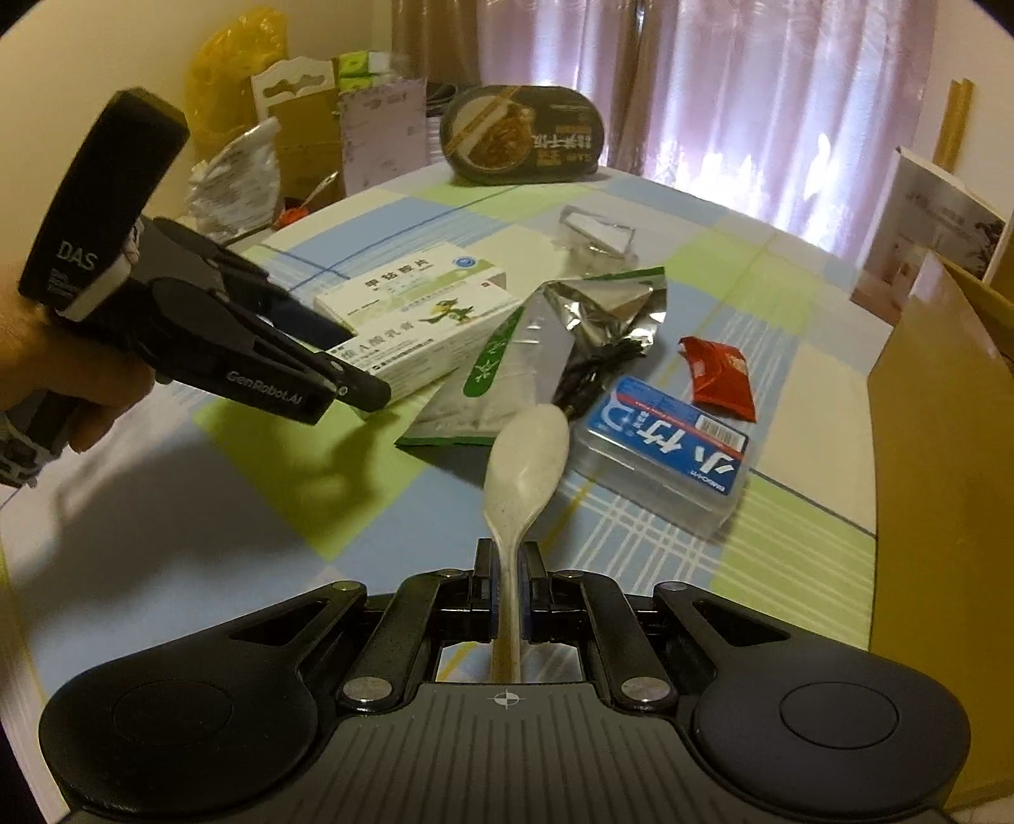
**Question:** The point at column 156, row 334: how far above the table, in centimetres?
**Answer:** 11.3

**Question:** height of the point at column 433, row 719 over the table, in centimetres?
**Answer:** 12.7

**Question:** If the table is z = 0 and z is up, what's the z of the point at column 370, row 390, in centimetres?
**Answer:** 3.1

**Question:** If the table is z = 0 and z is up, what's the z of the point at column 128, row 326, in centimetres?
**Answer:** 11.7

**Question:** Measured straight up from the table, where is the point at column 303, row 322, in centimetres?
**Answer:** 4.3

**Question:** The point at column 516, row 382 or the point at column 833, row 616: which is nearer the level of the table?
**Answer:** point at column 833, row 616

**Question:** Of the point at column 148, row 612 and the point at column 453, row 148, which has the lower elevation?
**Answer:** point at column 148, row 612

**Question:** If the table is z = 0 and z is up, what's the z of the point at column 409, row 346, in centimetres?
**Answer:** 2.4

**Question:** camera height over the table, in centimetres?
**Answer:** 18.7

